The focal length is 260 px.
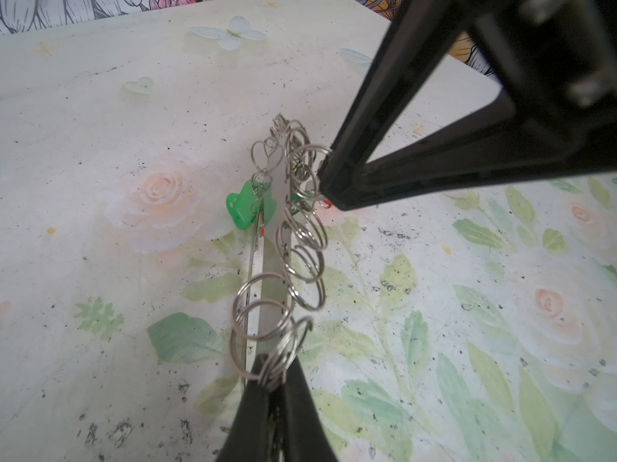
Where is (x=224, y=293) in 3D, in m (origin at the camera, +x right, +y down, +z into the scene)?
(-0.066, 0.045, 0.195)

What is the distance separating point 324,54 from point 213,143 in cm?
26.6

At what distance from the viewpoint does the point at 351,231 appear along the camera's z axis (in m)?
0.253

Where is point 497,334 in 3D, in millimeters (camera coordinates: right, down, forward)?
(153, 79, 237)

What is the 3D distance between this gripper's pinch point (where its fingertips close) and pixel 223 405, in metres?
0.096

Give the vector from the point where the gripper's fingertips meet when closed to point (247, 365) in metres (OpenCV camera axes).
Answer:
(-0.030, 0.038, 0.081)

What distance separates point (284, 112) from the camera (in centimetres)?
32.1

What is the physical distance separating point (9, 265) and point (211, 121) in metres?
0.215

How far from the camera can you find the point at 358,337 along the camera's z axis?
8.08 inches

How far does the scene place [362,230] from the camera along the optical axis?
257 mm

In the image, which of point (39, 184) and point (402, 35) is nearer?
point (402, 35)

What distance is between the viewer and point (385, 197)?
95mm

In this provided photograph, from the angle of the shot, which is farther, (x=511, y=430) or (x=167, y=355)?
(x=511, y=430)

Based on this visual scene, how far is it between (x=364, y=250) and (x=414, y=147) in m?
0.157

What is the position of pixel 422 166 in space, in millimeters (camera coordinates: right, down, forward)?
(36, -20, 89)

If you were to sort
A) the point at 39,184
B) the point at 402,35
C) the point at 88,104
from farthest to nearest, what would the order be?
the point at 88,104
the point at 39,184
the point at 402,35

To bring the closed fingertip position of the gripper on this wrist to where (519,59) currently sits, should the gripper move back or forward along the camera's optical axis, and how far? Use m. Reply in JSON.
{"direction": "back", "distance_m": 0.032}

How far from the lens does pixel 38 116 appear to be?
0.232 metres

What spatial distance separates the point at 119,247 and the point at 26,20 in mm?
396

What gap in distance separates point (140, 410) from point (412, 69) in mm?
204

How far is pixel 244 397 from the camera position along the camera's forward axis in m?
0.073

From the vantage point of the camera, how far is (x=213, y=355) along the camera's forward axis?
17.3 cm

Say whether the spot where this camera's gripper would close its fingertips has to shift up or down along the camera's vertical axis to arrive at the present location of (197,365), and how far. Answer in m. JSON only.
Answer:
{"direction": "down", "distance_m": 0.036}

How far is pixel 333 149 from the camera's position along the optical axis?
0.092 meters

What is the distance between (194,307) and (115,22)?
1.418ft

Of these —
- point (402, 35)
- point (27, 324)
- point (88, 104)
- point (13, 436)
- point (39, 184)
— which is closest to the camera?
point (402, 35)

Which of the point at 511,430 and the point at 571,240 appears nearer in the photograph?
the point at 511,430
